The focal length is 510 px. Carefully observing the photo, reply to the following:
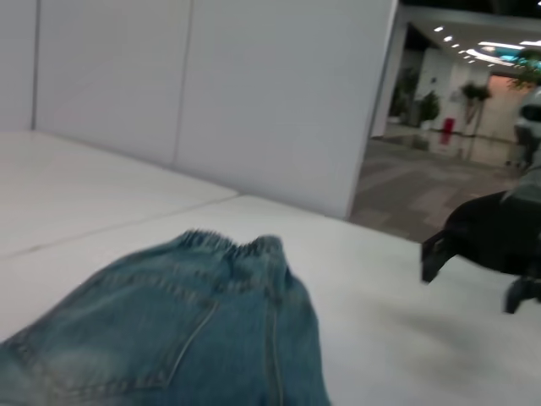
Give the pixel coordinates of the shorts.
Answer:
(186,338)

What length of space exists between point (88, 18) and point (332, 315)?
2.978ft

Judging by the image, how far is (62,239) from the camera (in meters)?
0.62

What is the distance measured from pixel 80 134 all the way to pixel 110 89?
137mm

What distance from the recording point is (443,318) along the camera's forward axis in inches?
23.06

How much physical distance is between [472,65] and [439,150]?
966 mm

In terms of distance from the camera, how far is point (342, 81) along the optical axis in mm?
928

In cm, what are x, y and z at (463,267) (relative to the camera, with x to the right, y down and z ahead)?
(29.8, 9.4, 77.9)

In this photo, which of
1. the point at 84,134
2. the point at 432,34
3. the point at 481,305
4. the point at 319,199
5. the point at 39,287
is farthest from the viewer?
the point at 432,34

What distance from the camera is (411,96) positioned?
571.8 centimetres

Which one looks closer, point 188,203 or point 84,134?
point 188,203

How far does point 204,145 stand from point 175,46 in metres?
0.21

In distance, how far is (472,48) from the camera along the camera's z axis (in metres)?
5.55

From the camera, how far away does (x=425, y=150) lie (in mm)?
5890

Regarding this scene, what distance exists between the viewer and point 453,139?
19.122 feet

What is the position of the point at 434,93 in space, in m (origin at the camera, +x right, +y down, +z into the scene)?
(1.869, -1.230, 5.699)

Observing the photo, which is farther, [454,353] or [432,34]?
[432,34]

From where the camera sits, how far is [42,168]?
0.94 m
